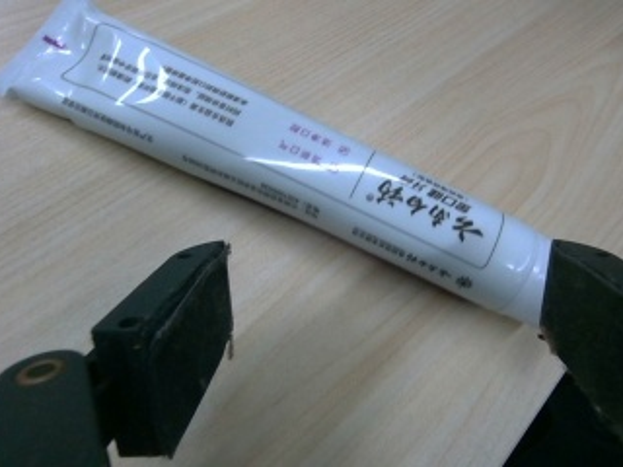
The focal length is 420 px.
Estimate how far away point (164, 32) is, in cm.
16.5
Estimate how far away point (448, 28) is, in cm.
20.3
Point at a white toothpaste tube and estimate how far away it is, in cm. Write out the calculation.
Location: (94, 72)
Opposite edges: (264, 204), (303, 114)
Apparent size = sqrt((303 - 264)**2 + (204 - 114)**2) = 98 px
True size ~ 3.1 cm
Depth = focal length * true size / apparent size = 420 * 3.1 / 98 = 13.3 cm
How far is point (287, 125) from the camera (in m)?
0.131
